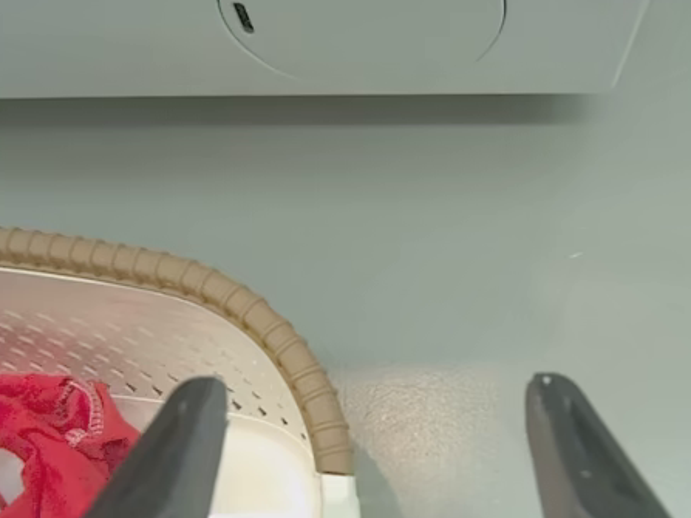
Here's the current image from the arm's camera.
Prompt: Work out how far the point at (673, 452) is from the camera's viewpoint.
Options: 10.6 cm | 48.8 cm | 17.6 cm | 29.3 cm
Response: 29.3 cm

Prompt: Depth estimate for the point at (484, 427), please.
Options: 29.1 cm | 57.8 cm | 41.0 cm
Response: 29.1 cm

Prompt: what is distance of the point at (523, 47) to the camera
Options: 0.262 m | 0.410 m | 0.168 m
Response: 0.262 m

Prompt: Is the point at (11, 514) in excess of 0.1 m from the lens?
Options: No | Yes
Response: Yes

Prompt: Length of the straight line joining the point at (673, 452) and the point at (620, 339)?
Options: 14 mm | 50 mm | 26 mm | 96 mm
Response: 50 mm

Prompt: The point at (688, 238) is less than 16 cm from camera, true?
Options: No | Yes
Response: No

